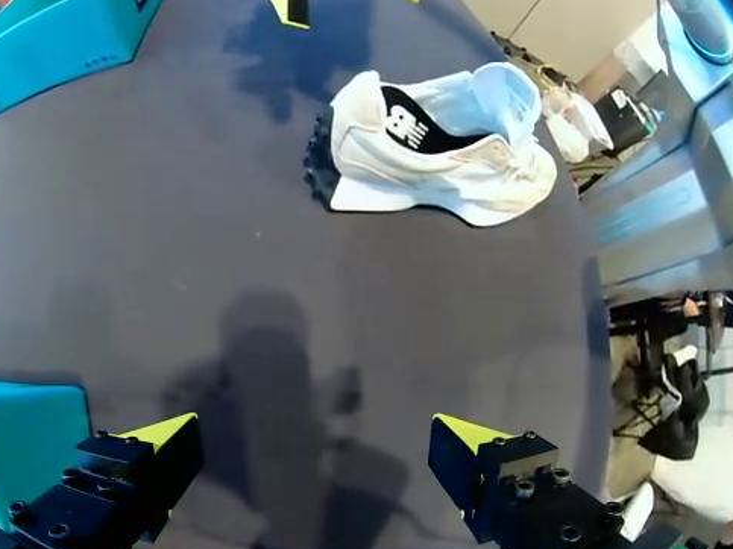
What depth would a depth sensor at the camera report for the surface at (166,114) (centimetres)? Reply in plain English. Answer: Its depth is about 26.6 cm.
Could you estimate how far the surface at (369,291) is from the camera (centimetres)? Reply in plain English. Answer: It's roughly 27.9 cm from the lens.
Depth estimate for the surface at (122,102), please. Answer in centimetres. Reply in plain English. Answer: About 25.4 cm from the camera.
